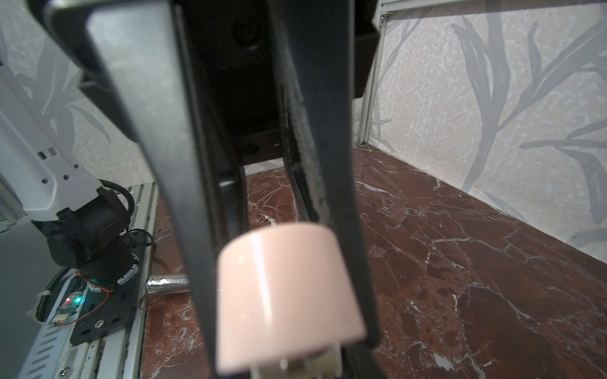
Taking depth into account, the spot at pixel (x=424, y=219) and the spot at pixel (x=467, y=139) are 0.250 m apart.
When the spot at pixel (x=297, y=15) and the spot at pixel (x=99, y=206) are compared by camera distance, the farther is the spot at pixel (x=99, y=206).
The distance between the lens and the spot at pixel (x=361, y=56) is 0.081 m.
